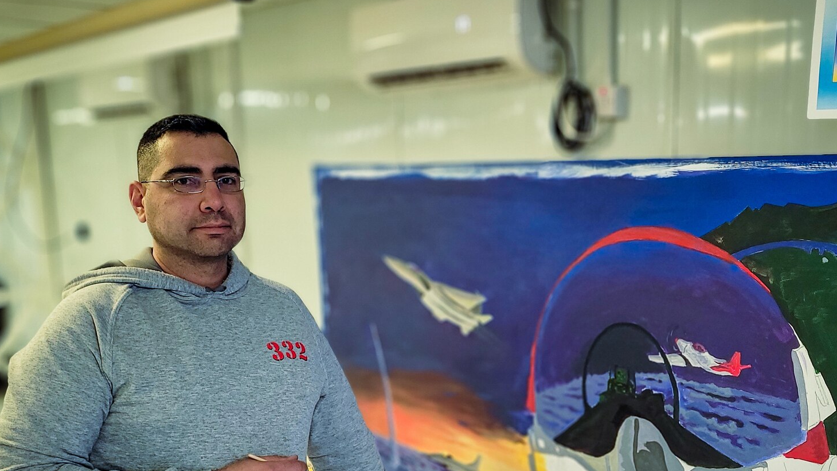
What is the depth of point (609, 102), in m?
2.62
